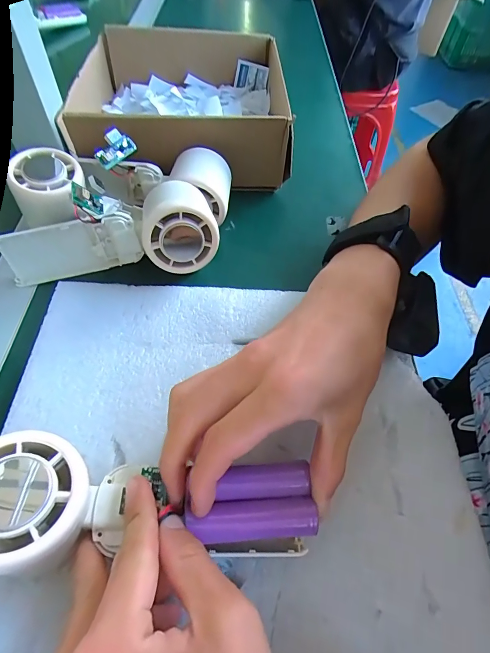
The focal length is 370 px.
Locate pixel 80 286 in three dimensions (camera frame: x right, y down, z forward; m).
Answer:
(-0.129, -0.031, 0.289)

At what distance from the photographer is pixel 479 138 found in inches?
9.87

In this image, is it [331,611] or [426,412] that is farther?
[426,412]

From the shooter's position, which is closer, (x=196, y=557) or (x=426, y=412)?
(x=196, y=557)

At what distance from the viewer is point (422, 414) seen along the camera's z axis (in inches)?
9.66

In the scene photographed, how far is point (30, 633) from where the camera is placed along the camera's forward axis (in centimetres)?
17.3

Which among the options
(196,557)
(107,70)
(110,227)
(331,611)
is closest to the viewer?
(196,557)

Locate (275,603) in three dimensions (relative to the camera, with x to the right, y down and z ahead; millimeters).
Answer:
(15, 142, 188)

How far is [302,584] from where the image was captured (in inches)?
7.63

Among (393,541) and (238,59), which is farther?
(238,59)

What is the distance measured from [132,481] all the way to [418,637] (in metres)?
0.158

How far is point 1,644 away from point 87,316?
0.609 feet

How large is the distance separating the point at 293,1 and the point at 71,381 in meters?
0.984

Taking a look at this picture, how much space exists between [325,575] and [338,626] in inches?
0.84

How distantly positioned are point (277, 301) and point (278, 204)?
13.7 cm

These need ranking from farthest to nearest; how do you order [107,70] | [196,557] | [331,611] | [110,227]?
1. [107,70]
2. [110,227]
3. [331,611]
4. [196,557]

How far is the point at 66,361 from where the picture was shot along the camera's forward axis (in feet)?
0.829

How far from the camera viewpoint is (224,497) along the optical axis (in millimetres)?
187

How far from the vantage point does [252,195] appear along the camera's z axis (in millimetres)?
381

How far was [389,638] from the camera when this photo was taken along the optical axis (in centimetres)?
17.9

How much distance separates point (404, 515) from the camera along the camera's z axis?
0.689 feet

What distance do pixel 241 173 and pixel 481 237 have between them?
0.220 m

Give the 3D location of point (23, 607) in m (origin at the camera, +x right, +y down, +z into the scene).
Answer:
(-0.107, 0.136, 0.178)
